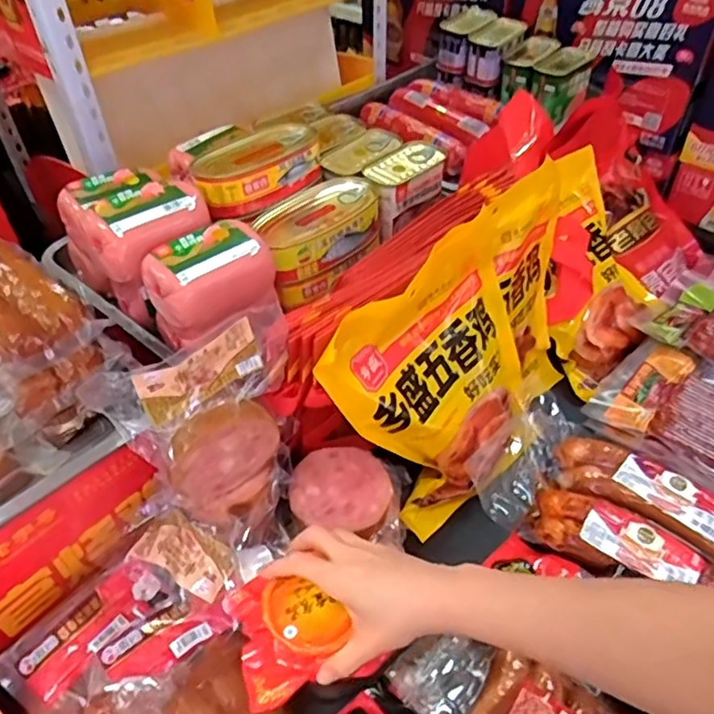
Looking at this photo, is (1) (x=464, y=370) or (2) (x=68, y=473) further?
(1) (x=464, y=370)

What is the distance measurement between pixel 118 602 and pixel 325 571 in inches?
8.26

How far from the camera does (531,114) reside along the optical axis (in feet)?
2.557

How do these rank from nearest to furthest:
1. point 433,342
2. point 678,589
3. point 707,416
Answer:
point 678,589 → point 433,342 → point 707,416

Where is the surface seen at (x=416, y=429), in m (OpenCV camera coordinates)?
(0.057, 0.069, 0.591)

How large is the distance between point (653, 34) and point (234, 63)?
57.5 centimetres

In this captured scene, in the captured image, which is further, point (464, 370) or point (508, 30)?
point (508, 30)

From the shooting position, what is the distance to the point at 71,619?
517 millimetres

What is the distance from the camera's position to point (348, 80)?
0.998 metres

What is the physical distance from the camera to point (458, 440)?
0.623m

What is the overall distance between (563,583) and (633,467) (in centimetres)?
33.9

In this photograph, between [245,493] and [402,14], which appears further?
[402,14]

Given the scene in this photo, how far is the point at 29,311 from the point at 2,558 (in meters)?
0.196

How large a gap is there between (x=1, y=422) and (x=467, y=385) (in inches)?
16.18

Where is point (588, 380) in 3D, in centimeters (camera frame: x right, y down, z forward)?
(29.6, 3.0, 78.7)

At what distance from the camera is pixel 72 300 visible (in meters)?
0.472

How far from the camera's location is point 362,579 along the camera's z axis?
0.447 m

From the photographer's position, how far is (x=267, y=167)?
0.585m

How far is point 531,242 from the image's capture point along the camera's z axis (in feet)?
2.164

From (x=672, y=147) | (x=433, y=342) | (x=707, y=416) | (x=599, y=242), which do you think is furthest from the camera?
(x=672, y=147)

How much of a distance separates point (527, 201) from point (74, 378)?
0.446 meters

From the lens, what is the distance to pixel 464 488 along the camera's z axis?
64.1cm

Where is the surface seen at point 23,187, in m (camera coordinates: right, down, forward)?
(-0.509, -0.259, 0.942)
